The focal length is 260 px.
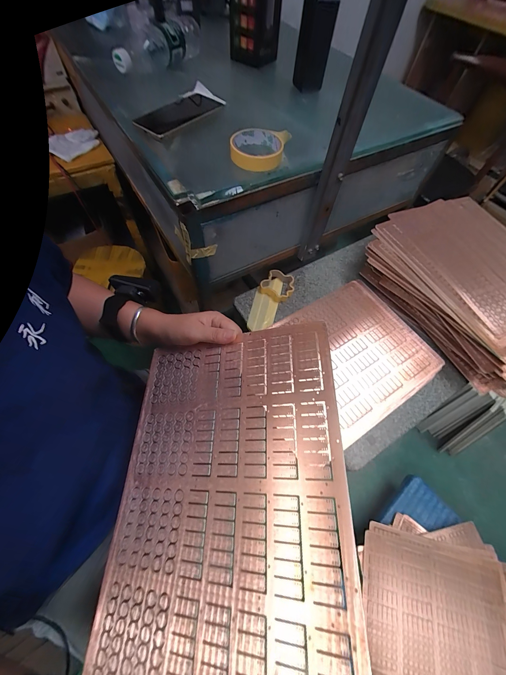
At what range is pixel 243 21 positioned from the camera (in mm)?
545

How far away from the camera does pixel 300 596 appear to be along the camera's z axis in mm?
195

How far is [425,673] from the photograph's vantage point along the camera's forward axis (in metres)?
0.541

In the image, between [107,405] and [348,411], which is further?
[348,411]

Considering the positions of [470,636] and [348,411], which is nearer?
[348,411]

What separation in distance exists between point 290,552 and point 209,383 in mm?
178

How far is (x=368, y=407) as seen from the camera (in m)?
0.446

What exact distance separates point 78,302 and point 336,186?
1.497 feet

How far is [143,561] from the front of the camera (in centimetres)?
24.8

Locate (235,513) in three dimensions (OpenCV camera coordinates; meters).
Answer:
(-0.017, 0.164, 0.238)

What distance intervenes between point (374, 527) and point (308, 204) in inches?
31.19

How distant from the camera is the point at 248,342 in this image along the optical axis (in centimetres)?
31.5

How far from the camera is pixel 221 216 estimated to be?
399 millimetres

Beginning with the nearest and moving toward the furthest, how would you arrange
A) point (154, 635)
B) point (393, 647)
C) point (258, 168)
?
point (154, 635)
point (258, 168)
point (393, 647)

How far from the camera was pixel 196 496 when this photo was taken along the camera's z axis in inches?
10.14

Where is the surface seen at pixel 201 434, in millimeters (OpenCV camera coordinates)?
(-58, 108, 286)

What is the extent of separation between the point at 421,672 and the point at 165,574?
72.4 centimetres

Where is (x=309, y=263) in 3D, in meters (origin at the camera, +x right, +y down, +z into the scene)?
(0.140, -0.183, 0.635)

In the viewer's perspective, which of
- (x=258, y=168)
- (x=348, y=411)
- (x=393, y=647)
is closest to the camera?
(x=258, y=168)

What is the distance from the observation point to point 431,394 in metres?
0.498

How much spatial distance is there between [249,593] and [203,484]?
9.1cm

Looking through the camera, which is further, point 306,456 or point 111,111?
point 111,111

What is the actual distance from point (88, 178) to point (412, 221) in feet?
2.800
